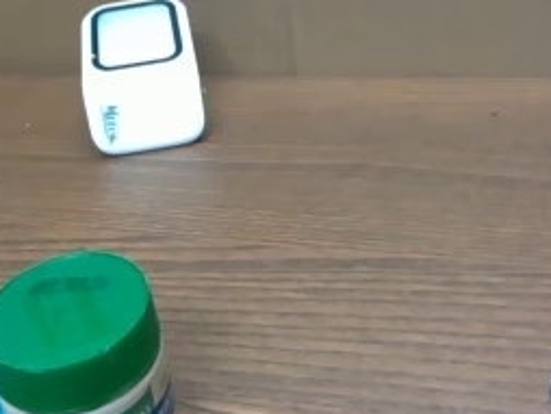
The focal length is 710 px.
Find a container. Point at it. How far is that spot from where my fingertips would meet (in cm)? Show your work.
Where the fingertips would meet: pixel (219, 367), depth ≈ 9.5 cm
Container: pixel (70, 321), depth ≈ 26.0 cm
Ahead = object depth - fingertip depth = 26.0 - 9.5 = 16.5 cm
Right of the fingertips ≈ -5.6 cm
Down from the fingertips ≈ 4.4 cm
Straight-line distance = √(ahead² + right² + down²) = √(16.5² + (-5.6)² + 4.4²) = 18.0 cm
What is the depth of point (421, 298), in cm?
36.7
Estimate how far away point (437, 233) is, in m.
0.415
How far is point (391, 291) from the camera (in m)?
0.375
